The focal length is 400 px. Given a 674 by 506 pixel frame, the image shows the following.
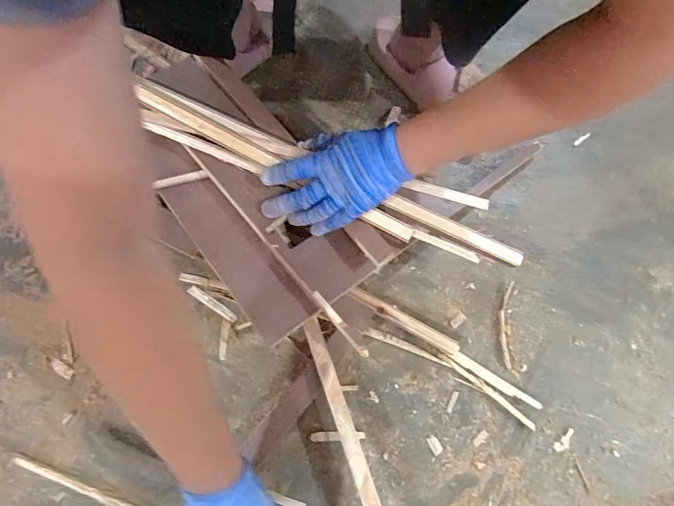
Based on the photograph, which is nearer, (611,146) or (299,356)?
(299,356)

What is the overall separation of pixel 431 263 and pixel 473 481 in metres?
0.256

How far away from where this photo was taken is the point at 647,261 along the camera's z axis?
0.537 meters

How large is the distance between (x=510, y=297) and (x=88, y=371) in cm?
52.6

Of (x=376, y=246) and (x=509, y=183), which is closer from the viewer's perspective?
(x=376, y=246)

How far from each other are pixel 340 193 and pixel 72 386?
0.386 m

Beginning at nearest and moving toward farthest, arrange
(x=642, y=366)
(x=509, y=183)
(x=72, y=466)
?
1. (x=72, y=466)
2. (x=642, y=366)
3. (x=509, y=183)

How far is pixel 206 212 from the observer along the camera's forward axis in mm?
458

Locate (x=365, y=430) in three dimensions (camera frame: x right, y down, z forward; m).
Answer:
(0.033, 0.204, 0.455)

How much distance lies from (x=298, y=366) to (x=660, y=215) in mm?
551

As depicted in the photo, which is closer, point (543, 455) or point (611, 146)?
point (543, 455)

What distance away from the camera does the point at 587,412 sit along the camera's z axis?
18.38 inches

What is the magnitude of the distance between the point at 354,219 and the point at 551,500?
0.376 m

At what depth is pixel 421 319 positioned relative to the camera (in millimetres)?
499

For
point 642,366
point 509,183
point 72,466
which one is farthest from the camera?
point 509,183

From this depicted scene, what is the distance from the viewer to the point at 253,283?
0.430m

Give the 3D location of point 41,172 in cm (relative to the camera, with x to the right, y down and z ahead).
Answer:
(-15.5, -4.2, 20.8)

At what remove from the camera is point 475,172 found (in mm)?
569

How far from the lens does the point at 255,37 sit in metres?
0.598

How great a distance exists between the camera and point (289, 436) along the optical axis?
446 millimetres

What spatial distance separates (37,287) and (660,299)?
0.797 meters

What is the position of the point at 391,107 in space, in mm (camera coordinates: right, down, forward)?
(83, -220, 600)

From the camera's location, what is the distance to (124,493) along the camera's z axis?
16.06 inches
